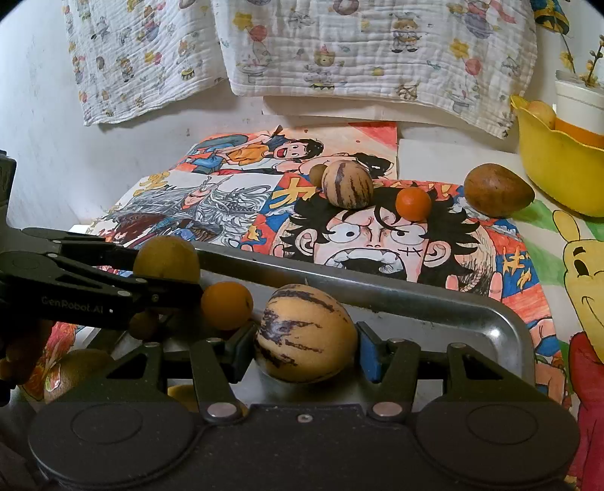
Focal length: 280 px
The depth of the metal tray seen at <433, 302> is 0.167 meters.
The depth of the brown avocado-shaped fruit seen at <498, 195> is 0.213 meters.
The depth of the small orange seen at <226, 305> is 0.173 meters.
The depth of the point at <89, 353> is 0.133 meters.
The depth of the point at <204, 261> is 0.241 meters.
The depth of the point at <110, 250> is 0.188 meters.
